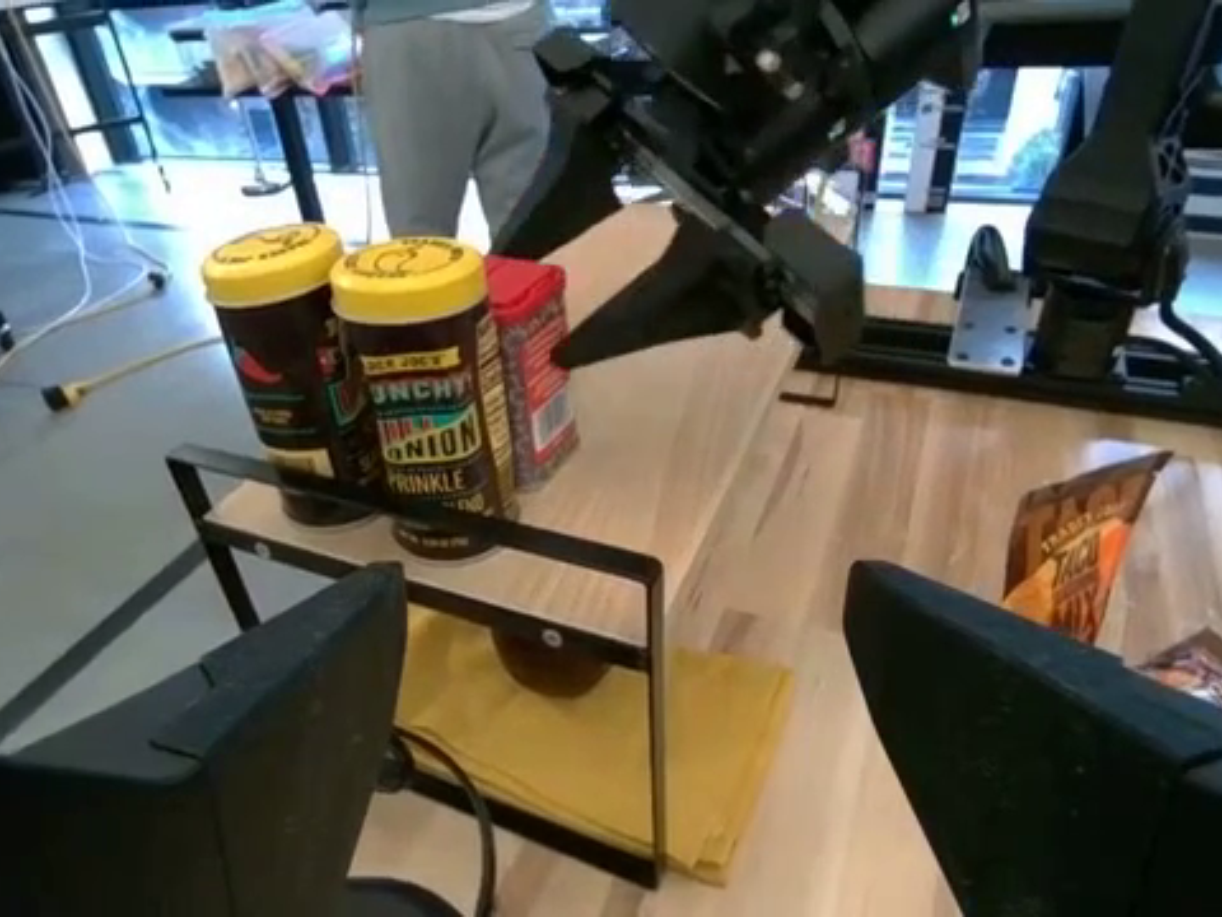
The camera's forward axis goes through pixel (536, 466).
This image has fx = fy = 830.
Taking the camera as the origin, where is the yellow-lidded spice jar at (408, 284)? Express it as x, y, z in inches along x right, y down, z forward.
=> (-1.5, -2.2, 9.7)
Could you estimate the x, y, z coordinates of the yellow lid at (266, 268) relative to the camera? I'd like them in inches, and the axes are x right, y down, z forward.
=> (-3.5, -2.5, 10.5)
